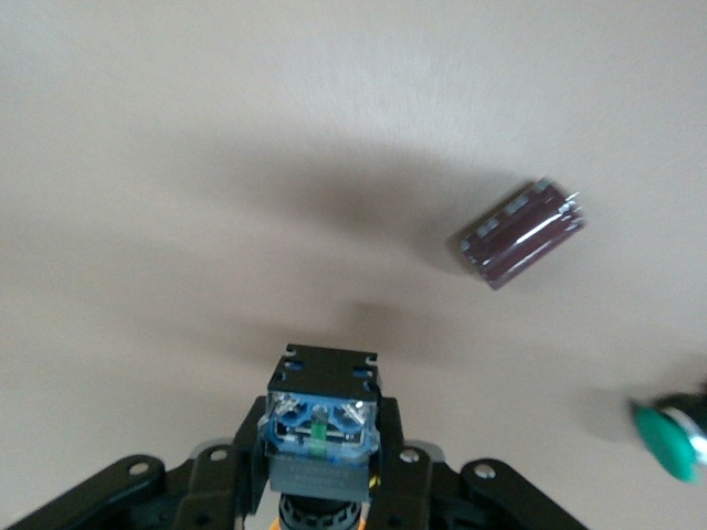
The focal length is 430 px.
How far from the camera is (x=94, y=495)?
0.327ft

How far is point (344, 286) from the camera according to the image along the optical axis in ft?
0.765

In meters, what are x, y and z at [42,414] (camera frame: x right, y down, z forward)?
(-0.202, 0.095, 0.272)

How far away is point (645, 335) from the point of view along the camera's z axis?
228mm

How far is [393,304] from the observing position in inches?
9.21

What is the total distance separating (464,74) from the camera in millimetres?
200

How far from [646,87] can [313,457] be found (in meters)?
0.215

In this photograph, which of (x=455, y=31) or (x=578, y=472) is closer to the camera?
(x=455, y=31)

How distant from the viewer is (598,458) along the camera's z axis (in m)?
0.252

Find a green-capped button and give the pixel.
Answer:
(666, 440)

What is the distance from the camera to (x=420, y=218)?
0.721 ft

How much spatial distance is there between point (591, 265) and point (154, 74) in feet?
0.792

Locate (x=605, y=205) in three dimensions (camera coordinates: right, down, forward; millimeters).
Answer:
(124, -30, 211)

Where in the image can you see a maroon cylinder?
(518, 232)

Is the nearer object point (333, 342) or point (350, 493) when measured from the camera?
point (350, 493)

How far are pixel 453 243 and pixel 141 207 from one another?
0.548 feet

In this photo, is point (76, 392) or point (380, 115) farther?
point (76, 392)

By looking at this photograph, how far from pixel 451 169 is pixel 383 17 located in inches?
3.03

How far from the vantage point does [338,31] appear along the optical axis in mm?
198
